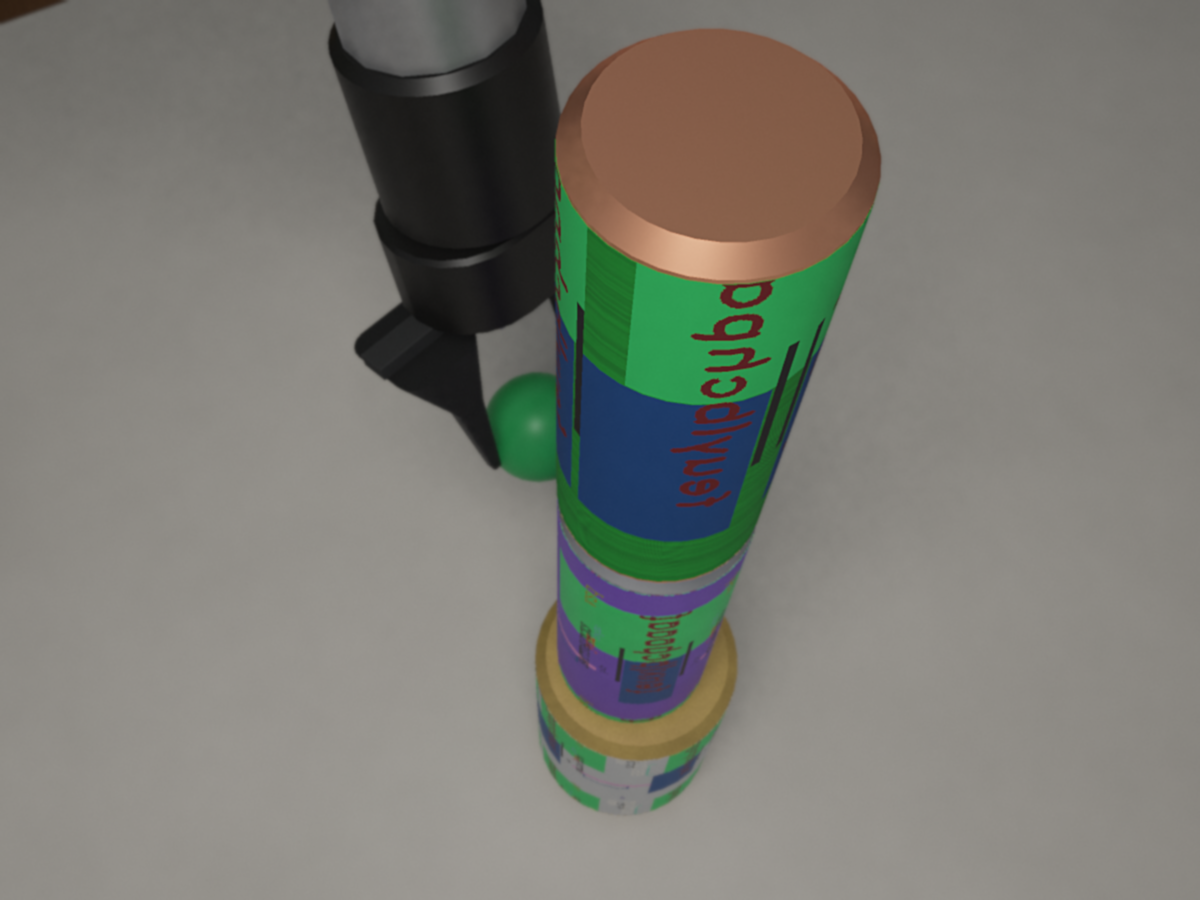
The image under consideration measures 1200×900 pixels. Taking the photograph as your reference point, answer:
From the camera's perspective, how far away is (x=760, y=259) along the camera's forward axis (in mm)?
178

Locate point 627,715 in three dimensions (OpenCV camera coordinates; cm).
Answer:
(0.9, 9.0, 40.0)

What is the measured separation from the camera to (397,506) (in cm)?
57.0

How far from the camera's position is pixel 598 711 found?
0.41m

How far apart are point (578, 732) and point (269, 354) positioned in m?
0.29

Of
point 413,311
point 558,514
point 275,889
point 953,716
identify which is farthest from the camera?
point 953,716

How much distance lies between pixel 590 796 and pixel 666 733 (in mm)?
85

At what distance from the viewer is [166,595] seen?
0.55m

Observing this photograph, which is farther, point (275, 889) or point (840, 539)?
point (840, 539)

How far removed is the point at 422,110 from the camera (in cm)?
29.7

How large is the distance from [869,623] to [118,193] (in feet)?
1.52

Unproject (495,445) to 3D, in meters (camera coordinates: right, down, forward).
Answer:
(-0.039, -0.002, 0.435)

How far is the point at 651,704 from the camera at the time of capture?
0.39 m

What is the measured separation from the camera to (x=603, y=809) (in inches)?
19.47

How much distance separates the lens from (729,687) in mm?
422

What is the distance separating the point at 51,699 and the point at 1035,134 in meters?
0.61
